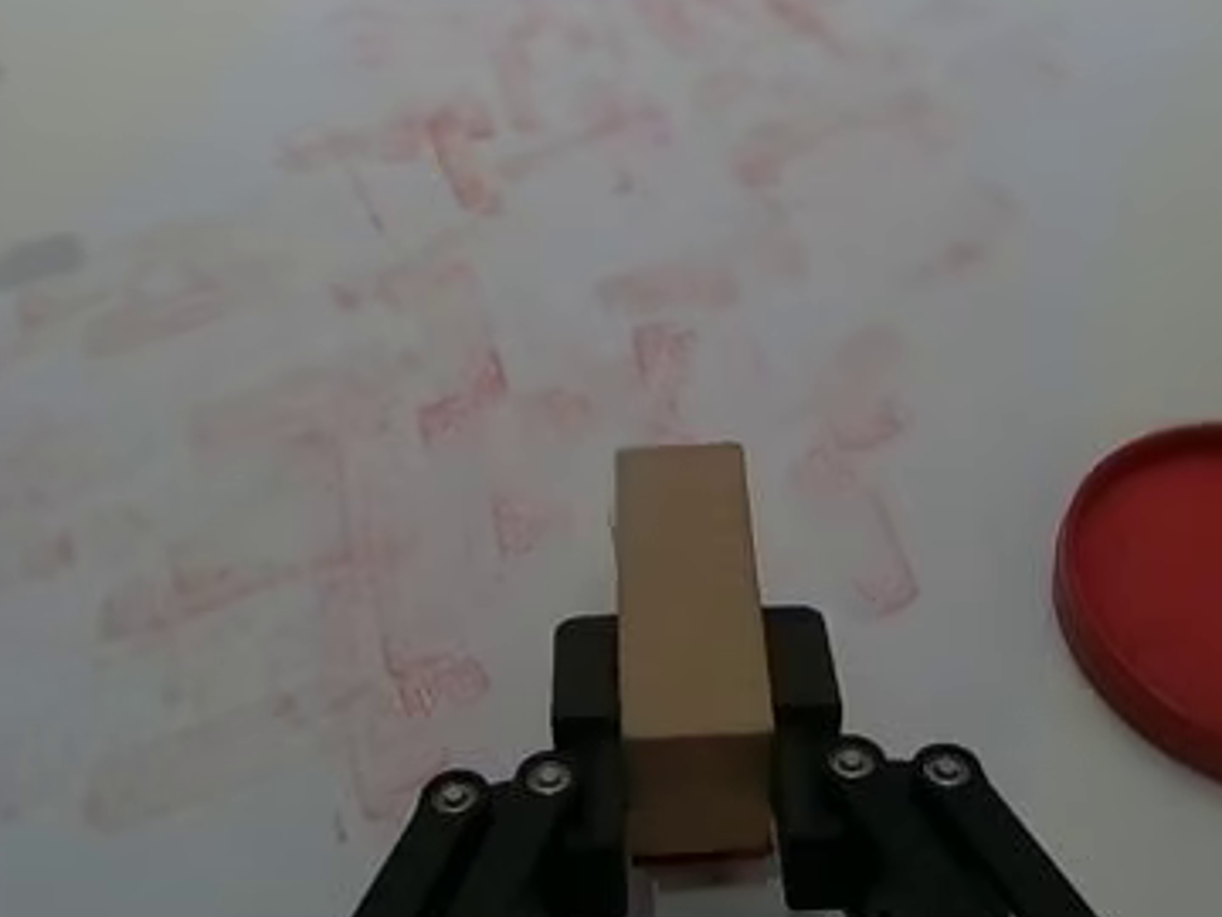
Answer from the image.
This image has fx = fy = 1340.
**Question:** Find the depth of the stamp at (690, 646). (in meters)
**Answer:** 0.157 meters

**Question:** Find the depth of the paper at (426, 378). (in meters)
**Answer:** 0.240 meters

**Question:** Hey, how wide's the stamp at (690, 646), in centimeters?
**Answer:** 1.8 centimeters

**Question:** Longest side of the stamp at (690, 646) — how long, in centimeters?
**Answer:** 5.1 centimeters

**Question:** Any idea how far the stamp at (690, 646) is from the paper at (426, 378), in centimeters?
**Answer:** 9.9 centimeters

